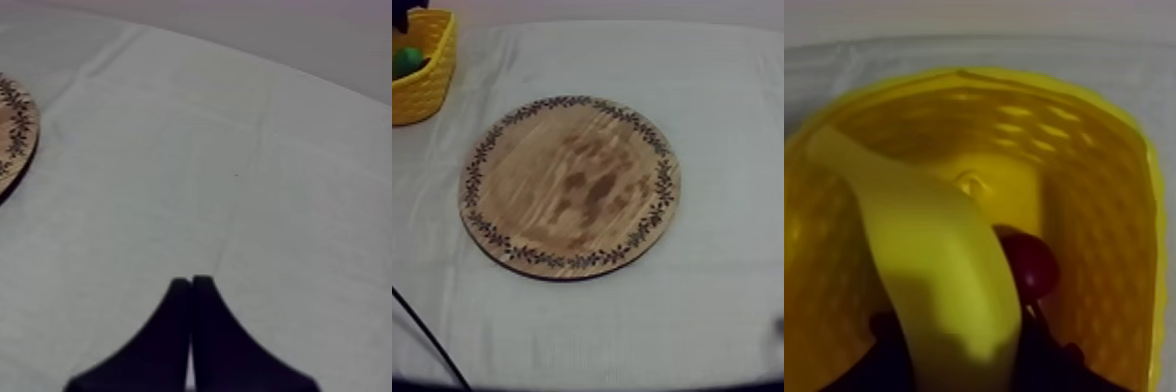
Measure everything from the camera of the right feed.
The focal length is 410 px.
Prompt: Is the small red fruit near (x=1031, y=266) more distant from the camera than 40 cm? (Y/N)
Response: N

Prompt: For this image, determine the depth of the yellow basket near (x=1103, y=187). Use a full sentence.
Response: The distance from the camera to the yellow basket near (x=1103, y=187) comes out to 23.0 cm.

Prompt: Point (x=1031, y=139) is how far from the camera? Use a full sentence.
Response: As far as I can tell, point (x=1031, y=139) is 25.2 cm from the camera.

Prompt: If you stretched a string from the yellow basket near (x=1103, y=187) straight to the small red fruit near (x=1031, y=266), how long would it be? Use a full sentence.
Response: From the yellow basket near (x=1103, y=187) to the small red fruit near (x=1031, y=266) it is 6.8 cm.

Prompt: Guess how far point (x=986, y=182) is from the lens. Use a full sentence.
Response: The camera depth at point (x=986, y=182) is 28.2 cm.

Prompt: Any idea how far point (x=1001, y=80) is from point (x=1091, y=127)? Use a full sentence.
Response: The actual distance between point (x=1001, y=80) and point (x=1091, y=127) is close to 5.7 cm.

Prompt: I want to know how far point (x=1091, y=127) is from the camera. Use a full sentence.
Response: Along the camera's viewing axis, point (x=1091, y=127) is 21.7 cm out.

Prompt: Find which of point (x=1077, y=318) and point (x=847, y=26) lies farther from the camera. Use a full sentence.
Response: Between point (x=847, y=26) and point (x=1077, y=318), the one that lies farther from the camera is point (x=847, y=26).

